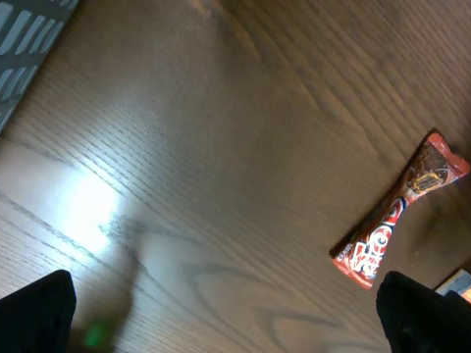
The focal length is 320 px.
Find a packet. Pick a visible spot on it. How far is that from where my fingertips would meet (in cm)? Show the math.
Where the fingertips would meet: pixel (221, 289), depth ≈ 9.5 cm
Packet: pixel (435, 167), depth ≈ 32.8 cm
Forward = object depth - fingertip depth = 32.8 - 9.5 = 23.3 cm
Right of the fingertips ≈ 21.9 cm
Down from the fingertips ≈ -4.4 cm
Straight-line distance = √(forward² + right² + down²) = √(23.3² + 21.9² + (-4.4)²) = 32.3 cm
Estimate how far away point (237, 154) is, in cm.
31.6
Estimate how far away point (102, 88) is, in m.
0.28
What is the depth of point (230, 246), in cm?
34.6
